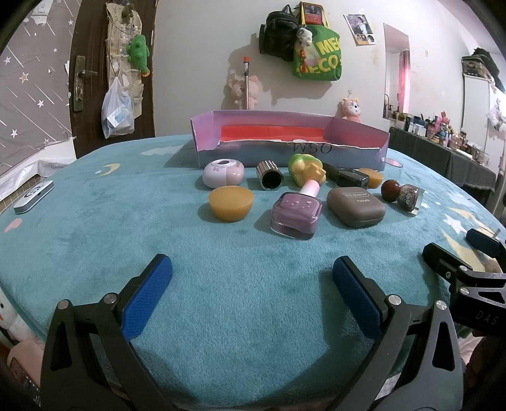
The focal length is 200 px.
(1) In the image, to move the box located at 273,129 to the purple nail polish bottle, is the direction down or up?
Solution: down
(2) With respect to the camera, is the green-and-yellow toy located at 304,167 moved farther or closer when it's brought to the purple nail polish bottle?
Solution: closer
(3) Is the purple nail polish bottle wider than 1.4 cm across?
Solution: yes
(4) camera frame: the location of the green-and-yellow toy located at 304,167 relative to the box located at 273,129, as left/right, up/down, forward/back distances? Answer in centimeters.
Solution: 0.6 cm right, 13.5 cm down, 23.6 cm back
